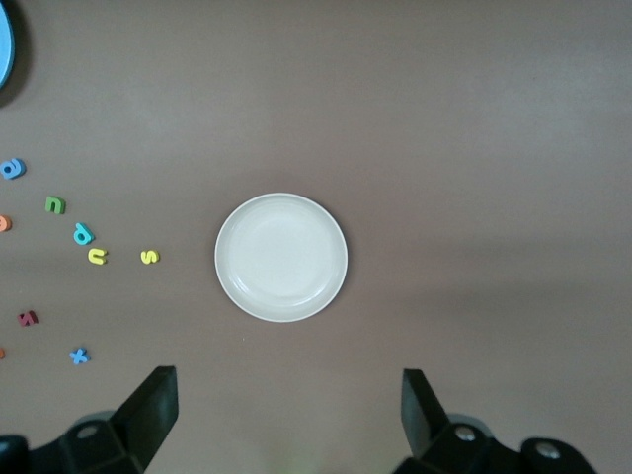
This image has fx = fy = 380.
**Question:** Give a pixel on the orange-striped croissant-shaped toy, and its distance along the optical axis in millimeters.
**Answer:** No orange-striped croissant-shaped toy in view, so I can't say.

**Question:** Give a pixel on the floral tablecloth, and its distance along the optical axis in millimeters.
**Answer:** No floral tablecloth in view, so I can't say.

